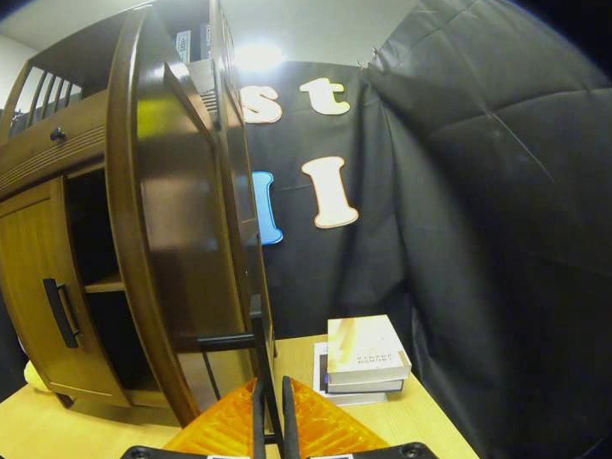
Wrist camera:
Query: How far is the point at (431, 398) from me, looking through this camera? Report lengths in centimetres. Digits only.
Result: 43.4
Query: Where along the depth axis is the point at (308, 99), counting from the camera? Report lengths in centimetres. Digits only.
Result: 121.1
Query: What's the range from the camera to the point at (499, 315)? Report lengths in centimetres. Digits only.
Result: 57.8
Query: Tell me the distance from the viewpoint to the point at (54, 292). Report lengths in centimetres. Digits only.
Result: 29.0
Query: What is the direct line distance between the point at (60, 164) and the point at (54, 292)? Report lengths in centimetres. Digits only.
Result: 23.9
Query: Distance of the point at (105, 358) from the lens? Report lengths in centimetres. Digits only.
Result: 32.6
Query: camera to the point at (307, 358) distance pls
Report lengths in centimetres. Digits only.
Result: 69.0
